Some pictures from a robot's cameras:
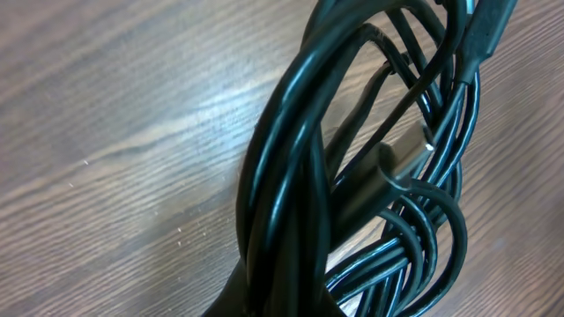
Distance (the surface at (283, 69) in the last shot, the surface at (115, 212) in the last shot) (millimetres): 182
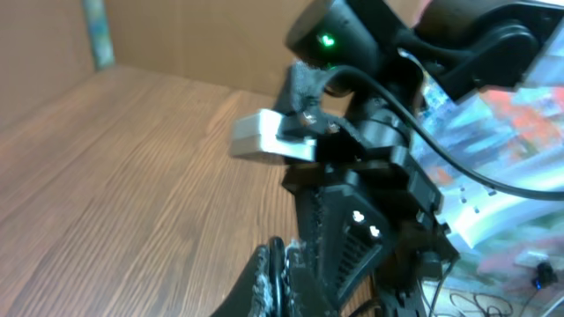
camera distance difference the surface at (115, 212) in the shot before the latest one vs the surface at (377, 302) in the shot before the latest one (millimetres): 113
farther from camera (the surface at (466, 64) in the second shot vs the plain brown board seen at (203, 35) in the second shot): plain brown board seen at (203, 35) in the second shot
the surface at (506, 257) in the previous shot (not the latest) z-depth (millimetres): 292
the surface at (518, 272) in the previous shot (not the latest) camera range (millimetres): 293
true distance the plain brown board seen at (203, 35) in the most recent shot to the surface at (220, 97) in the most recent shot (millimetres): 173
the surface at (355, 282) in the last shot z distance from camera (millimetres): 184
